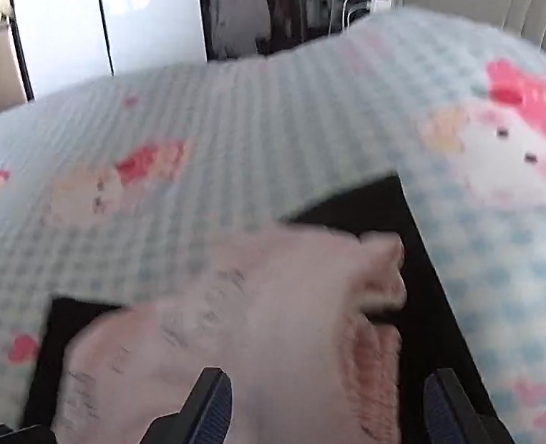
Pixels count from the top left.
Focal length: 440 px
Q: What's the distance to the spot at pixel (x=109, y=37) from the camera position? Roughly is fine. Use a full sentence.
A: From the viewpoint of this photo, the spot at pixel (x=109, y=37) is 1560 millimeters away.
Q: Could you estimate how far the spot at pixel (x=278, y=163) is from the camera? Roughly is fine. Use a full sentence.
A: From the lens, the spot at pixel (x=278, y=163) is about 483 millimeters away.
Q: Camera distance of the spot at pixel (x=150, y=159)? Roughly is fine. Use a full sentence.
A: The spot at pixel (x=150, y=159) sits 651 millimeters from the camera.
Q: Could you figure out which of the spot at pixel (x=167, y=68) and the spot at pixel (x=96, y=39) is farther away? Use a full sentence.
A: Depth comparison of the spot at pixel (x=167, y=68) and the spot at pixel (x=96, y=39): the farther is the spot at pixel (x=96, y=39).
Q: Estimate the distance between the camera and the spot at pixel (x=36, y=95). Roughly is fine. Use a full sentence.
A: The spot at pixel (x=36, y=95) appears at a camera distance of 1648 millimeters.
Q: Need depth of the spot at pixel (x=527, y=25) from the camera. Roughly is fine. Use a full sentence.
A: From the viewpoint of this photo, the spot at pixel (x=527, y=25) is 487 millimeters away.
